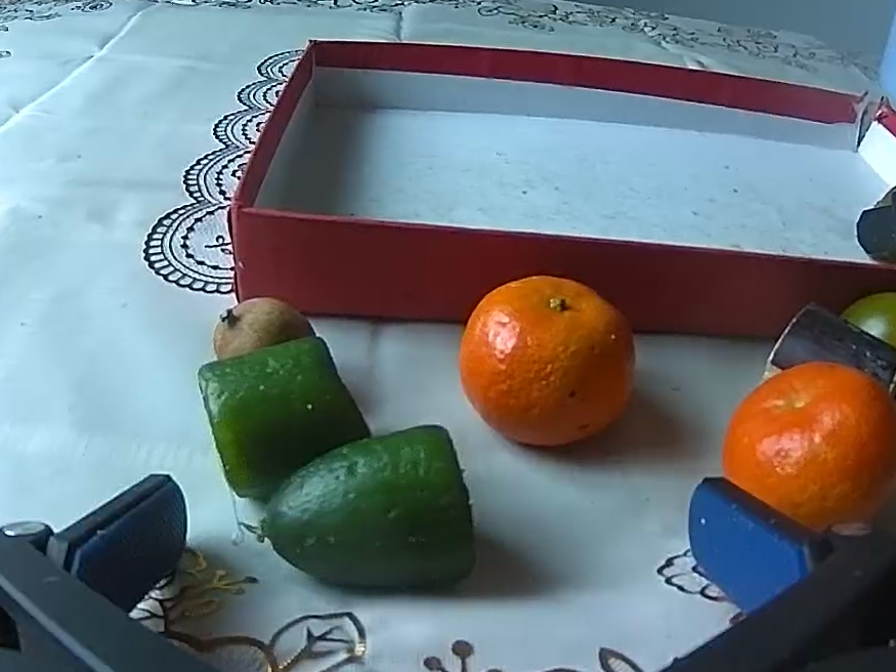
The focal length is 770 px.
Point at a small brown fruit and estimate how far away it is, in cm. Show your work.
Location: (258, 321)
Endpoints: (213, 336), (299, 312)
Span in pixels = √((299 - 213)² + (336 - 312)²) = 89 px
Real span ≈ 2.3 cm
Distance = focal length × real span / span in pixels = 770 × 2.3 / 89 = 19.9 cm
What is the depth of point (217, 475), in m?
0.170
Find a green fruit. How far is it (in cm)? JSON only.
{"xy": [378, 510], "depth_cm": 13.7}
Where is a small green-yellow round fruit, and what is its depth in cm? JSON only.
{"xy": [890, 317], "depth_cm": 20.3}
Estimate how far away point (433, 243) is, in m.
0.210
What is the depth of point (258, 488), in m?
0.153
